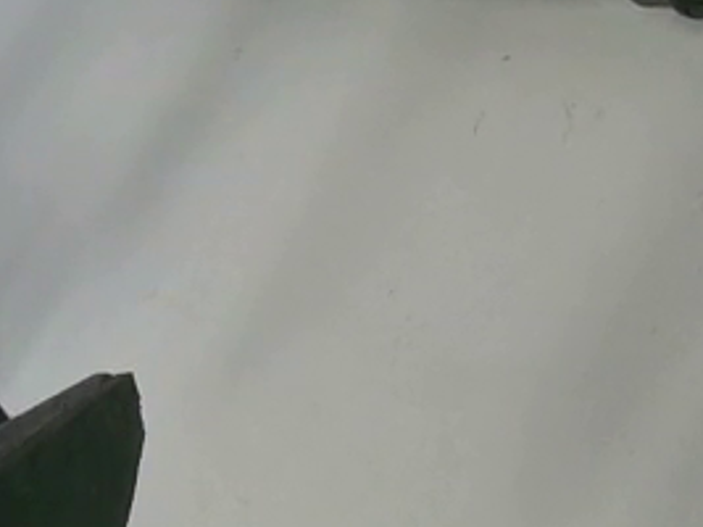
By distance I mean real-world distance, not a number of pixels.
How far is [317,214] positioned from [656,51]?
6.18 inches

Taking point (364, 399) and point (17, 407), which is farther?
point (17, 407)

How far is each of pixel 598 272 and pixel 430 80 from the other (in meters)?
0.120

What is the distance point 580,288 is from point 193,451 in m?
0.187

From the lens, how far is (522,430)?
0.355 metres

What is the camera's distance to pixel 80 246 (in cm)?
53.8

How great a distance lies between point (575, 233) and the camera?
1.197 feet

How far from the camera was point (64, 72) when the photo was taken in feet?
1.943

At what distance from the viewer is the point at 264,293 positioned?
1.474 feet

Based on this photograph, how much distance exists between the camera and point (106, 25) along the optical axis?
0.581m

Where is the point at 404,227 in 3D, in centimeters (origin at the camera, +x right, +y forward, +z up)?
(2.2, 41.3, 1.4)

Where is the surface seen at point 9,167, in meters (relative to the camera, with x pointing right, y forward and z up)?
(-0.191, 0.599, 0.054)

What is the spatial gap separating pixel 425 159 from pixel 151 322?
0.157 m

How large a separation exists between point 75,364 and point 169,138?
0.119m

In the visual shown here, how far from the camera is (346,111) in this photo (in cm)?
45.1

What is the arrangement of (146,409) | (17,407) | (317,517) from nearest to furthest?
(317,517) → (146,409) → (17,407)

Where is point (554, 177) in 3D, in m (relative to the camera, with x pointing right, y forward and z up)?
(0.075, 0.377, 0.032)

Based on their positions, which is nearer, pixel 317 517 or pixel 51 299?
pixel 317 517

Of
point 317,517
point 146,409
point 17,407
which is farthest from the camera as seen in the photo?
point 17,407

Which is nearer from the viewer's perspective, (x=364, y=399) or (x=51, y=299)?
(x=364, y=399)

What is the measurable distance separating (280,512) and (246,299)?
96 mm

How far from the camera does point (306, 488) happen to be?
40.4cm

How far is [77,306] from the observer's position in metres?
0.523
